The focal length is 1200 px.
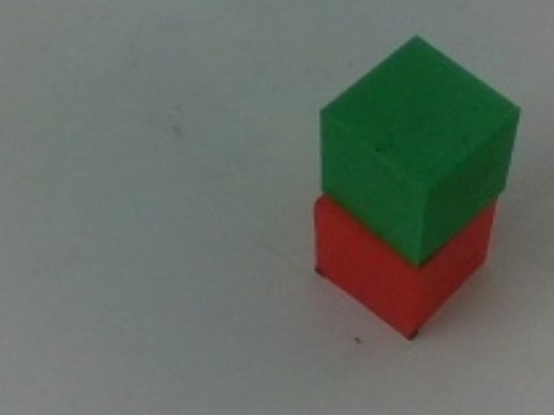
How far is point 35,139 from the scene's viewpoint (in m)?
0.536

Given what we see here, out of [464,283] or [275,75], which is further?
[275,75]

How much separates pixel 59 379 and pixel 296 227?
0.116 metres

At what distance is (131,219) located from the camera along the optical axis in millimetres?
511

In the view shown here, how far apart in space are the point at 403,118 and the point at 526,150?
0.443 ft

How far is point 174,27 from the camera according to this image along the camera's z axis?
572 millimetres

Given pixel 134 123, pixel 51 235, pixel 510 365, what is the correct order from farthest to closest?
pixel 134 123, pixel 51 235, pixel 510 365

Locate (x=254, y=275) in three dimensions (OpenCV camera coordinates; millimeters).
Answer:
(-9, 28, 494)

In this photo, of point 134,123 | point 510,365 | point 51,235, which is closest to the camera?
point 510,365

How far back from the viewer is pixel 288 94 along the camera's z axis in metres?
0.549

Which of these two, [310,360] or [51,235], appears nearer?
[310,360]

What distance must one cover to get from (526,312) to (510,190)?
0.060m

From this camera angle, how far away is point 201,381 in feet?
1.534

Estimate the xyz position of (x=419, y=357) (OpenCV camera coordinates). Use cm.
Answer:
(5.5, 5.8, 47.2)

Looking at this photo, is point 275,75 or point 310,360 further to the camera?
point 275,75

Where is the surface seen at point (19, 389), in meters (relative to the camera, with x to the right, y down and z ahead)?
(-0.099, 0.070, 0.467)

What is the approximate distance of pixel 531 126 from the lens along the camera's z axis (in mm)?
536

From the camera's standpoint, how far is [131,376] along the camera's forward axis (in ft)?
1.541

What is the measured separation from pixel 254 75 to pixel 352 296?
12.5 centimetres

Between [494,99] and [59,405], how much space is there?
200 millimetres

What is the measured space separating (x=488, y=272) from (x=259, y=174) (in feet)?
0.350

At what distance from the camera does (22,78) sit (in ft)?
1.824

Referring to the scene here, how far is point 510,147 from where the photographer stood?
427 mm
